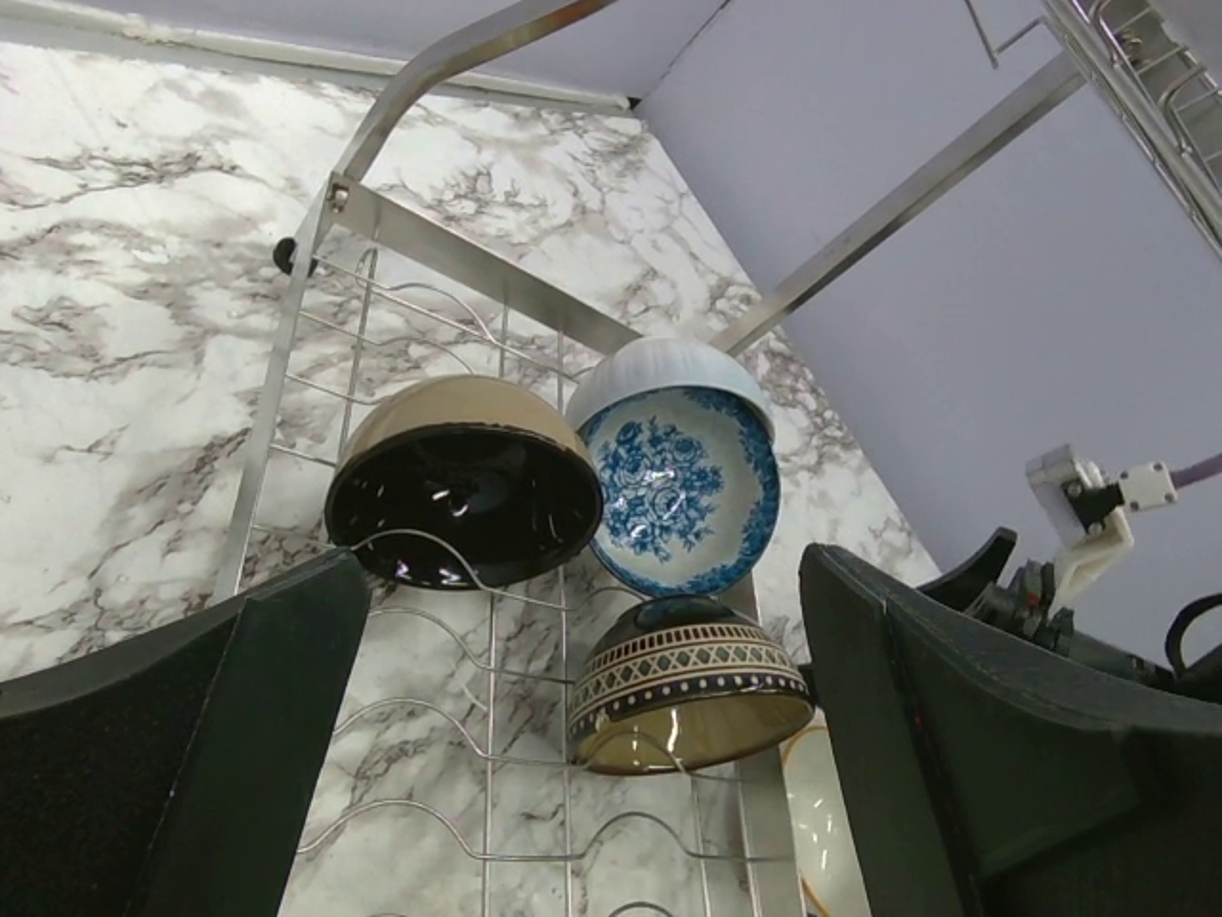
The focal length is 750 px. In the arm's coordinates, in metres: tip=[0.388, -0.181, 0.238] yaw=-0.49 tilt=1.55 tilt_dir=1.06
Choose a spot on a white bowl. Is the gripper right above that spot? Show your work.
White bowl: at (652, 363)
Spot straight below the gripper: (237, 797)
Offset right in the picture ≈ 0.102 m
Offset up in the picture ≈ 0.193 m
Picture right, in the arm's axes = (cos(yaw), sin(yaw)) = (cos(-0.49), sin(-0.49)) = (0.882, -0.471)
Picture up, in the arm's axes = (-sin(yaw), cos(yaw)) = (0.471, 0.882)
Move = offset right * picture right + offset up * picture up = 0.102 * (0.882, -0.471) + 0.193 * (0.471, 0.882) = (0.181, 0.122) m
Target = tip + move = (0.388, -0.181) + (0.181, 0.122) = (0.569, -0.059) m
Distance to move = sqrt(0.181^2 + 0.122^2) = 0.218 m
Lined up (within 0.02 m)? 0.218 >= 0.02, so no
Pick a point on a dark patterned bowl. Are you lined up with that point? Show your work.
Dark patterned bowl: at (684, 686)
Spot straight below the gripper: (237, 797)
Offset right in the picture ≈ 0.131 m
Offset up in the picture ≈ 0.041 m
Picture right, in the arm's axes = (cos(yaw), sin(yaw)) = (cos(-0.49), sin(-0.49)) = (0.882, -0.471)
Picture up, in the arm's axes = (-sin(yaw), cos(yaw)) = (0.471, 0.882)
Move = offset right * picture right + offset up * picture up = 0.131 * (0.882, -0.471) + 0.041 * (0.471, 0.882) = (0.135, -0.026) m
Target = tip + move = (0.388, -0.181) + (0.135, -0.026) = (0.523, -0.207) m
Distance to move = sqrt(0.135^2 + (-0.026)^2) = 0.137 m
Lined up (within 0.02 m)? 0.137 >= 0.02, so no
